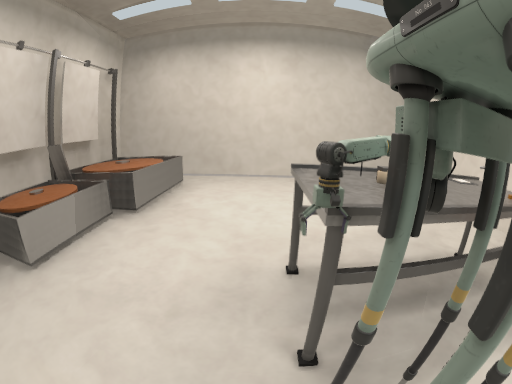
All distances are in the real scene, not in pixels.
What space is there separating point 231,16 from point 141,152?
4.392 meters

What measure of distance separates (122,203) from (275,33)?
17.671ft

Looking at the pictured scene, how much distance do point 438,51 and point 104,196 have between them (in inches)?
131.22

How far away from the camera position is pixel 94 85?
3870 mm

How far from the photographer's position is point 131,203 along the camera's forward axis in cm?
297.1

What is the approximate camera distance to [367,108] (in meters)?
5.464

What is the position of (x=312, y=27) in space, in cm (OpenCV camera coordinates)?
(150.9, -439.4, 496.2)

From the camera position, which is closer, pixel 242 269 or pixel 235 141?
pixel 242 269

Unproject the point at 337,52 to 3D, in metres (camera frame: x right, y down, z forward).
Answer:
(2.169, -3.713, 5.115)

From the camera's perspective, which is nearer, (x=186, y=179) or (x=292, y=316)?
(x=292, y=316)

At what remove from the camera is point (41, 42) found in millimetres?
2257

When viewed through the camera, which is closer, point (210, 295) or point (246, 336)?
point (246, 336)

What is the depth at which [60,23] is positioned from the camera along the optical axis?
2.523 metres

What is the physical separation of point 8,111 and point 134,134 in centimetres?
403.9

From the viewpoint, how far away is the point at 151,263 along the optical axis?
72.43 inches

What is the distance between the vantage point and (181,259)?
195.3 centimetres

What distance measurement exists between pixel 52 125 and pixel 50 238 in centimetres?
234.0

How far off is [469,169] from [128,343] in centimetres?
533.5

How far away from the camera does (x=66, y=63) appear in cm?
285.8

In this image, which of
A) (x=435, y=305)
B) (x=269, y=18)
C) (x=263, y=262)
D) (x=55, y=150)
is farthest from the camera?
(x=269, y=18)

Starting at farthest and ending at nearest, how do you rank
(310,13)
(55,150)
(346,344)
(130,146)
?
(130,146) > (310,13) > (55,150) > (346,344)

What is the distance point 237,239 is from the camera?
2.401 meters

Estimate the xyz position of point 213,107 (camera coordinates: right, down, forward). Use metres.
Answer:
(-1.097, -2.180, 5.626)
